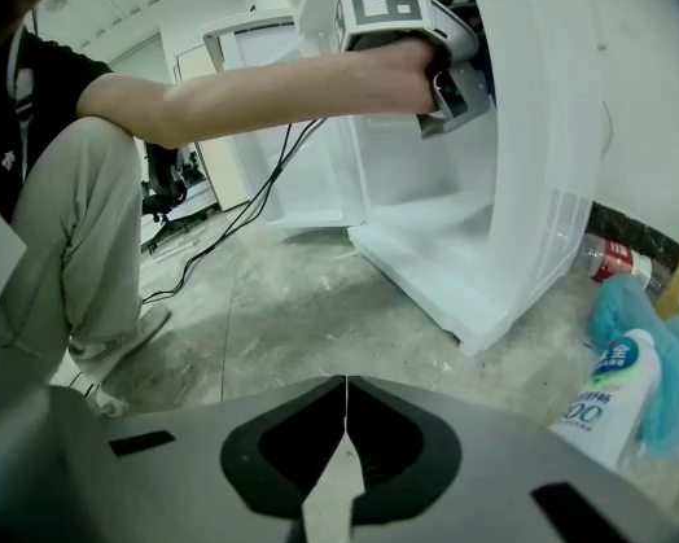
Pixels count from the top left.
From the camera, how far is the surface at (469, 128)?
(A) 9.8 inches (B) 5.1 inches (C) 18.6 inches
=> A
The surface at (349, 463) — depth?
(A) 4.6 inches (B) 9.1 inches (C) 2.4 inches (D) 17.9 inches
=> A
Say whether the surface at (512, 257) is located less than 4 inches from the camera that shot this.
(A) No (B) Yes
=> A
I'd like the distance from the camera to the surface at (471, 344).
(A) 5.9 inches (B) 2.8 inches
=> A
Can you tell how far the surface at (425, 331) is from the camera?
(A) 1.7 inches (B) 0.8 inches (C) 3.8 inches (D) 8.2 inches
=> D
Could you tell me how far apart the surface at (471, 344) and the surface at (469, 128) really are?
(A) 7.1 inches (B) 13.0 inches
=> B
The surface at (179, 325) to the surface at (349, 463), how far?
(A) 16.2 inches (B) 39.4 inches (C) 25.3 inches
=> A
In this picture, how far from the camera is the surface at (179, 325)?
(A) 26.7 inches (B) 3.3 inches (C) 13.3 inches (D) 6.6 inches
=> C
